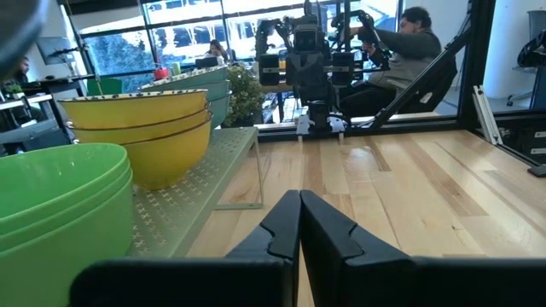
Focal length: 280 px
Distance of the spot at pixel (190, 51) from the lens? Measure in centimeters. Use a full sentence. The depth of the spot at pixel (190, 51) is 383.6 cm.
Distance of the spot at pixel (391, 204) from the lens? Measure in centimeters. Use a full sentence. The depth of the spot at pixel (391, 204) is 42.5 cm.
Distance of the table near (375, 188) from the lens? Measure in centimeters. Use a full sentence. The depth of the table near (375, 188) is 47.4 cm.
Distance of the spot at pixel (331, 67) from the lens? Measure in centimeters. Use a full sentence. The depth of the spot at pixel (331, 67) is 55.8 cm.
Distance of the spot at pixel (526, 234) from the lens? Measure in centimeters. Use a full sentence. The depth of the spot at pixel (526, 234) is 33.2 cm.
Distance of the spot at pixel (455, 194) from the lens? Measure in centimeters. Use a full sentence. The depth of the spot at pixel (455, 194) is 42.7 cm.
